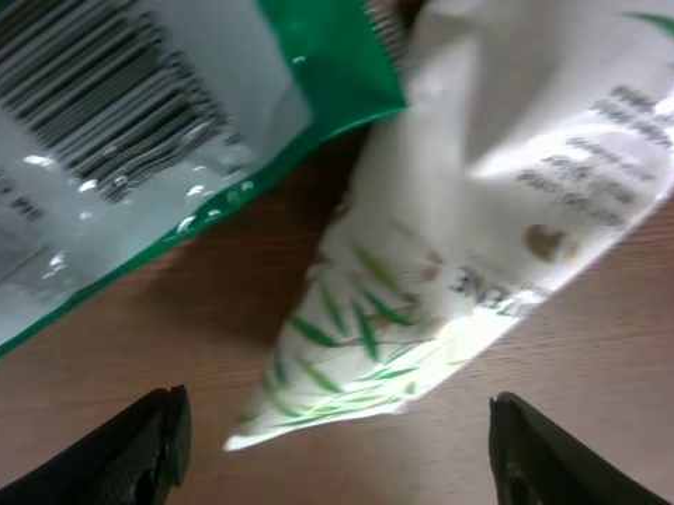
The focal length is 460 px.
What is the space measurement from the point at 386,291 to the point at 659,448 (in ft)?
0.72

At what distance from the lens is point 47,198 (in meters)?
0.09

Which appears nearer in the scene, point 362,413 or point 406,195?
point 406,195

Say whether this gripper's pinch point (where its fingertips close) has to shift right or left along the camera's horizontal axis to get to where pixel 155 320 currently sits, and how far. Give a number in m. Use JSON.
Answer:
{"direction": "left", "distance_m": 0.049}

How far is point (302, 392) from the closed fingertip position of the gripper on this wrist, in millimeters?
21

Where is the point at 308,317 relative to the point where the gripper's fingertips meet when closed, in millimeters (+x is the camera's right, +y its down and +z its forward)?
(-5, -19, 17)

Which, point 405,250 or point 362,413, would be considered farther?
point 362,413

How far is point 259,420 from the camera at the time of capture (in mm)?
121

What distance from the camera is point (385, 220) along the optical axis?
105mm

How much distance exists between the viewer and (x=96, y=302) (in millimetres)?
121

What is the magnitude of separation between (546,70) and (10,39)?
0.10m

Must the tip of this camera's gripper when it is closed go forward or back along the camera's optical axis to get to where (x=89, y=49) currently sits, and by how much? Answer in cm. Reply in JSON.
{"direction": "back", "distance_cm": 1.7}

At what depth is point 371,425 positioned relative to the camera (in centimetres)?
17.3

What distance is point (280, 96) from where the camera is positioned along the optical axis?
3.63 inches

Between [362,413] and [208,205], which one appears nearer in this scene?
[208,205]

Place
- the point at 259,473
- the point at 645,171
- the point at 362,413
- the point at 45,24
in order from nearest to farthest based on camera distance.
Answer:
the point at 45,24 < the point at 645,171 < the point at 362,413 < the point at 259,473

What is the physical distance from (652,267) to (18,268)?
0.20 metres

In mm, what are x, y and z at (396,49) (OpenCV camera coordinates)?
(13, -45, 100)

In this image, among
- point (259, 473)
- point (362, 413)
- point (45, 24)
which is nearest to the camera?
point (45, 24)

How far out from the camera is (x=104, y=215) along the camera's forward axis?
0.09m

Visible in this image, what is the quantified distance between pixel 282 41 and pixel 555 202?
0.07 m

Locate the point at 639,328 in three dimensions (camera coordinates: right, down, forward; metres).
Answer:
(0.119, 0.030, 0.182)

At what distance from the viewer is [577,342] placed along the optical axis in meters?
0.18

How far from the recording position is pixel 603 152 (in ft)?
0.32

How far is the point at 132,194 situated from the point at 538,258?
91mm

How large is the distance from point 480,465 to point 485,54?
7.01 inches

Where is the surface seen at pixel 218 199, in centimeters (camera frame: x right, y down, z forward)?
(-2.7, -1.2, 10.2)
